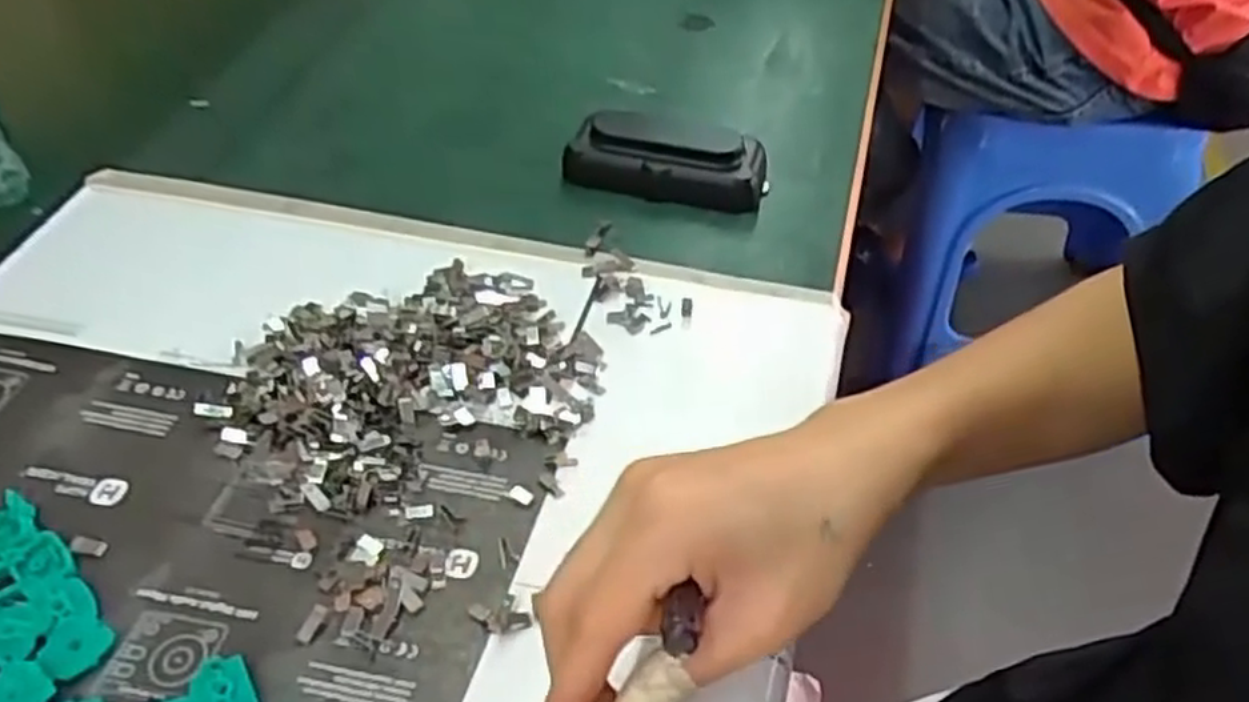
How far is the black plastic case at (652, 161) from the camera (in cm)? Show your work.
Edges: (567, 143), (767, 178)
Actual size ≈ 11.2 cm
Size in the image = √((767 − 567)² + (178 − 143)²) = 203 px
Focal length ≈ 940 px
Depth = focal length × actual size / size in the image = 940 × 11.2 / 203 = 51.9 cm
